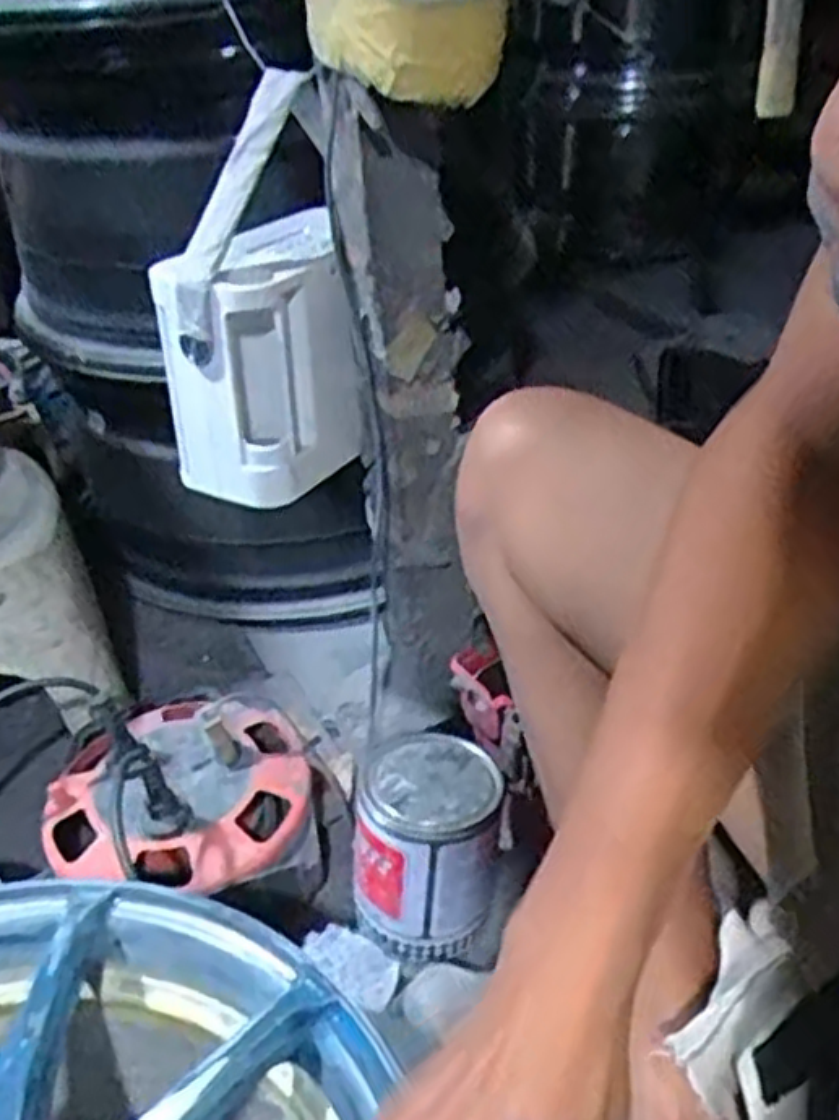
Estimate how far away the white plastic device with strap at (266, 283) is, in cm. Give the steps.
Endpoints: (265, 69), (324, 480)
Real size: about 28.4 cm
Apparent size = sqrt((324 - 265)^2 + (480 - 69)^2) = 415 px
Focal length: about 990 px
Distance from the camera = focal length * real size / apparent size = 990 * 28.4 / 415 = 67.7 cm
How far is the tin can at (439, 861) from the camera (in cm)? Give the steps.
Endpoints: (431, 732), (424, 962)
Real size: about 17.1 cm
Apparent size = sqrt((431 - 424)^2 + (962 - 732)^2) = 230 px
Distance from the camera = focal length * real size / apparent size = 990 * 17.1 / 230 = 73.6 cm
